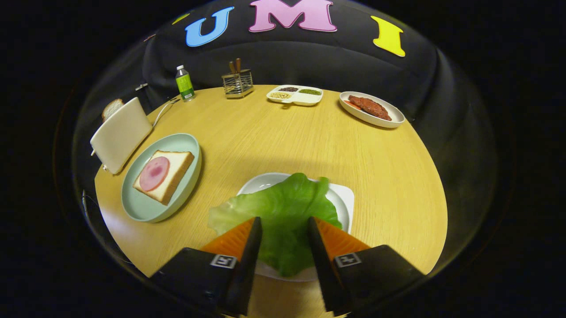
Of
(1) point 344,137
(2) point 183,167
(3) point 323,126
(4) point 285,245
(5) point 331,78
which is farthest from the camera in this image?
(5) point 331,78

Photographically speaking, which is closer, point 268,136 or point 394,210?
point 394,210

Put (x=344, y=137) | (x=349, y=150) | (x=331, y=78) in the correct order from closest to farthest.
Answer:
(x=349, y=150) < (x=344, y=137) < (x=331, y=78)

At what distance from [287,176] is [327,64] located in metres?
0.551

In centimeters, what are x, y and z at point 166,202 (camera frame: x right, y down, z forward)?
(-18.0, 6.4, 15.3)

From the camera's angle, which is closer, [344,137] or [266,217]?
[266,217]

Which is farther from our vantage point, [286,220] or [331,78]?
[331,78]

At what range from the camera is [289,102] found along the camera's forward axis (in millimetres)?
347

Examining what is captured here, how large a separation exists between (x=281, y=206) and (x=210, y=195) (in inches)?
4.25

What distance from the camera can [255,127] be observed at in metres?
0.295

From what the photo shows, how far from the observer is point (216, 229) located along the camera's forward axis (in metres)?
0.138

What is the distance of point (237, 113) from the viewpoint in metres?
0.349

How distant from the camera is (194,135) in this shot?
0.294 m

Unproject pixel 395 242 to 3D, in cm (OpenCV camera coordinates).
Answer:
(14.0, 11.5, 11.9)

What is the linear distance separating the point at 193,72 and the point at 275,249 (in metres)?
0.951

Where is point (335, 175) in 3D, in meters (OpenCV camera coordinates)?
(0.070, 0.017, 0.203)

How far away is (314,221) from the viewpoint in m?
0.132

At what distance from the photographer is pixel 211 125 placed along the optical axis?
316mm

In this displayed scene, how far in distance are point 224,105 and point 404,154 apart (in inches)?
20.15

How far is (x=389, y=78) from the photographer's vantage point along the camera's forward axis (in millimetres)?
383

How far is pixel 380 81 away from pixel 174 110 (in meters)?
0.922

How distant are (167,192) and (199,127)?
23.1 cm

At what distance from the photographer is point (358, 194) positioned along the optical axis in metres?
0.178
